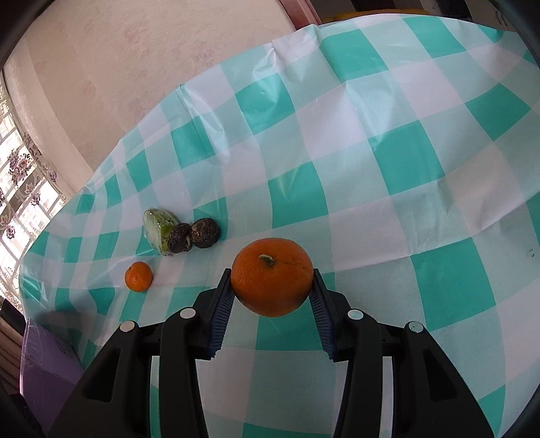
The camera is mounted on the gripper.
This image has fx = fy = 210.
Which has the larger distance to the camera, the teal checked cloth or the orange at (272, 271)?
The teal checked cloth

Quick one: is the orange at (272, 271) under 10 centimeters wide? (yes/no)
Yes

